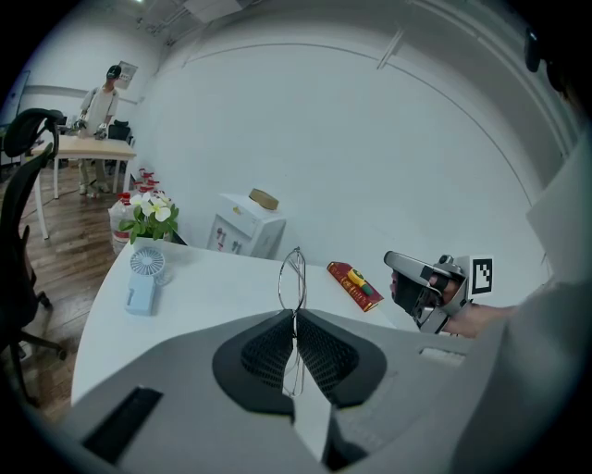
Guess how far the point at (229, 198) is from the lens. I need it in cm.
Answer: approx. 63 cm
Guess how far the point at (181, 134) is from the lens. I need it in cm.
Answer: approx. 105 cm
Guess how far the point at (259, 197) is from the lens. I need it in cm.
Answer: approx. 70 cm
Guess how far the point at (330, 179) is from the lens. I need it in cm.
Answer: approx. 76 cm
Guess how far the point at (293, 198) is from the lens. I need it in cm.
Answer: approx. 84 cm
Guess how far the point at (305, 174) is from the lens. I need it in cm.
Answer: approx. 80 cm
